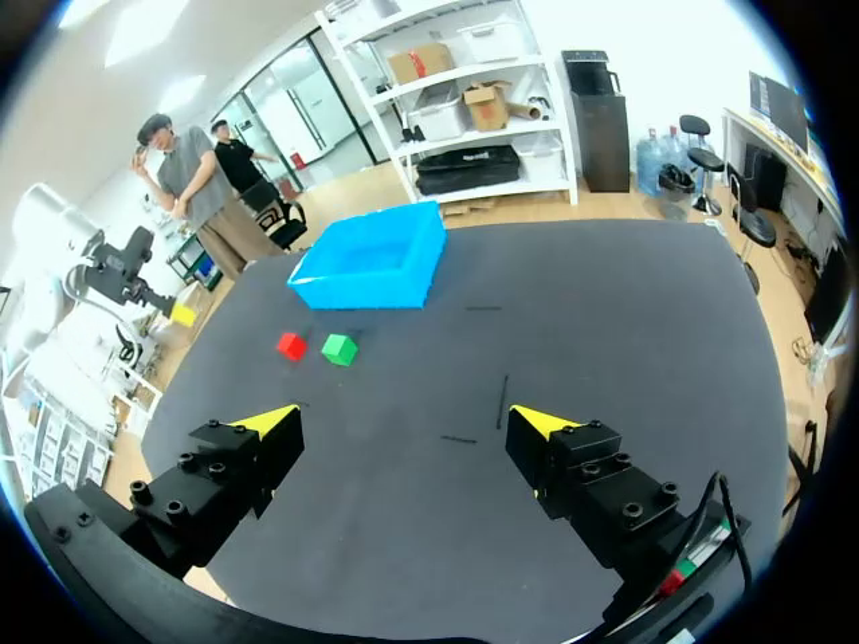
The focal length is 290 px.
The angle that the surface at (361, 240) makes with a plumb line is 5 deg.
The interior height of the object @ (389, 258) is 7.1 cm.
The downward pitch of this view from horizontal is 46 deg.
